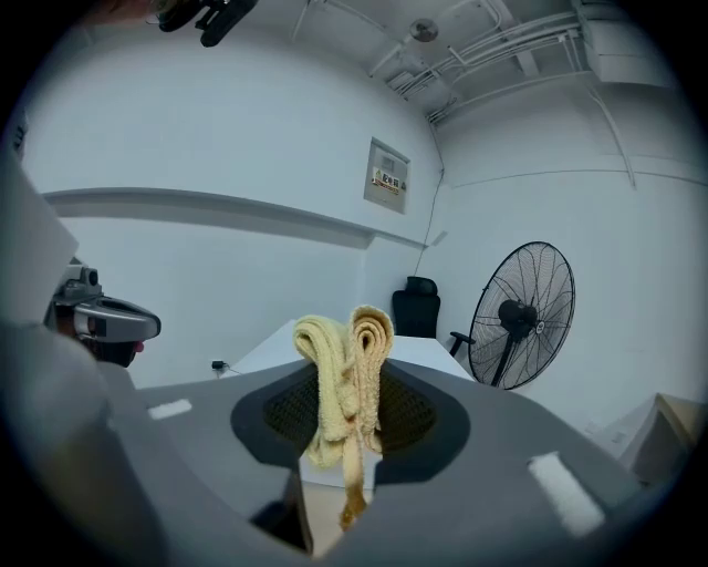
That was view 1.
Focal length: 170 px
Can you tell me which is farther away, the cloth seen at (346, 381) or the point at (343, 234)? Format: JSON {"result": "point at (343, 234)"}
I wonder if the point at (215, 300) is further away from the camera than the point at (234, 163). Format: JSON {"result": true}
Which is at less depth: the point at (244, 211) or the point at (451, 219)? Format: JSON {"result": "point at (244, 211)"}
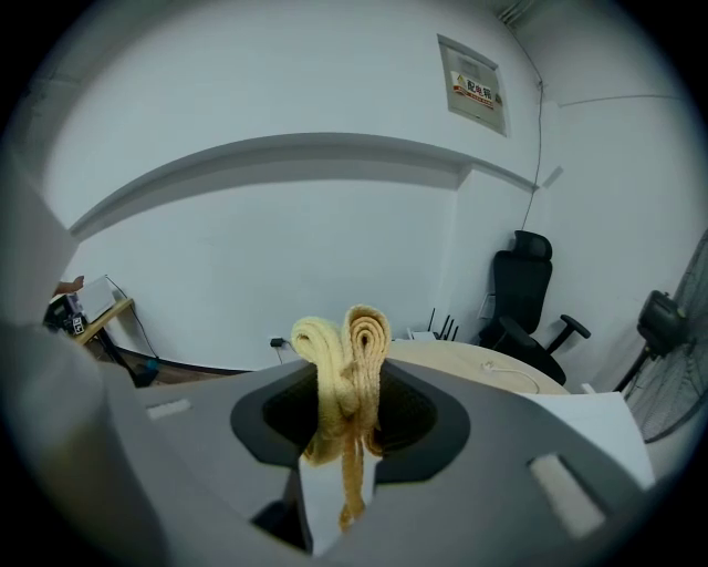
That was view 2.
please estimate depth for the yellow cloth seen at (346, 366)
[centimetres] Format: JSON {"result_cm": 8.4}
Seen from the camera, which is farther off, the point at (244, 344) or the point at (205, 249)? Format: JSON {"result": "point at (244, 344)"}
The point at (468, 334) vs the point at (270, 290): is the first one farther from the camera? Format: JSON {"result": true}
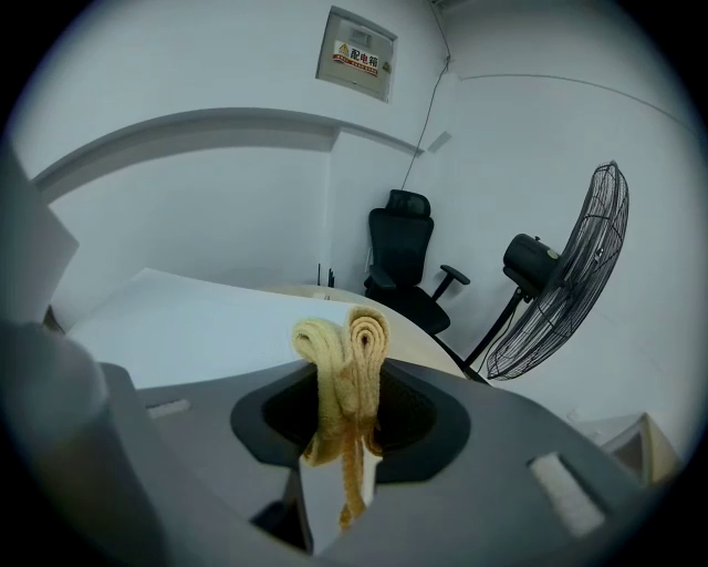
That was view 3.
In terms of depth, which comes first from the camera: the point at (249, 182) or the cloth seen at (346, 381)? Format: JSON {"result": "cloth seen at (346, 381)"}
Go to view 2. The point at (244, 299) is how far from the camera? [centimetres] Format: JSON {"result_cm": 88.8}
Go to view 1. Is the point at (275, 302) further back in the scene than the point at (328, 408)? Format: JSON {"result": true}
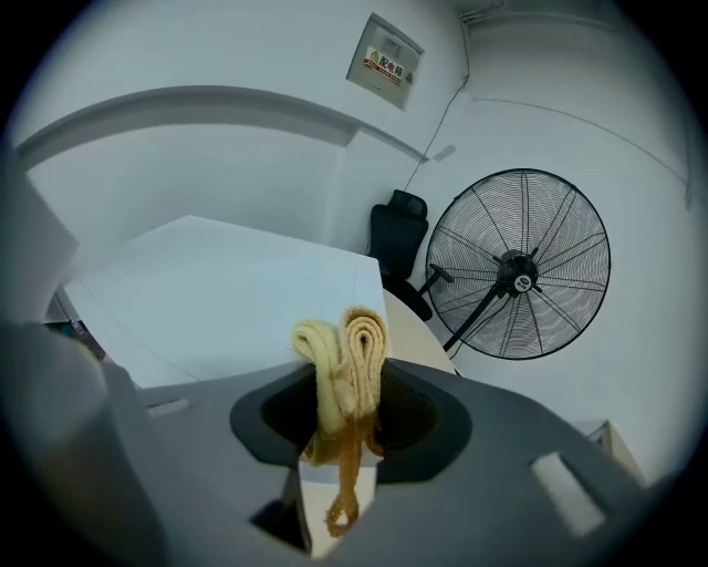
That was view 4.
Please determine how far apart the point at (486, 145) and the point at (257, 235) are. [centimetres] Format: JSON {"result_cm": 149.5}
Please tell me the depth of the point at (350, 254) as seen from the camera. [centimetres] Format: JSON {"result_cm": 30.9}
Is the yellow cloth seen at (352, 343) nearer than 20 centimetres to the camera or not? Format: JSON {"result": true}
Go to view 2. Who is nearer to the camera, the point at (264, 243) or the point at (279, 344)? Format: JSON {"result": "point at (264, 243)"}
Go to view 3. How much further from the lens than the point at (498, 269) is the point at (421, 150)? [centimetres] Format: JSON {"result_cm": 14.3}
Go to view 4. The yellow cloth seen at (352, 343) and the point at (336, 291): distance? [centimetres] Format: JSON {"result_cm": 12.2}
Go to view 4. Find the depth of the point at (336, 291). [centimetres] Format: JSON {"result_cm": 20.8}
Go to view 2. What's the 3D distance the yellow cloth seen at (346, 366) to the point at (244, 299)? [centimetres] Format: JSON {"result_cm": 103.8}
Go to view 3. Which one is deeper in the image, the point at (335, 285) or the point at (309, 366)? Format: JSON {"result": "point at (335, 285)"}
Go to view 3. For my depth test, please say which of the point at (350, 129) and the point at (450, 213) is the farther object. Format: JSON {"result": "point at (450, 213)"}
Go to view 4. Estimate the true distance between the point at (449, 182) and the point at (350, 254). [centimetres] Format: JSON {"result_cm": 129.5}
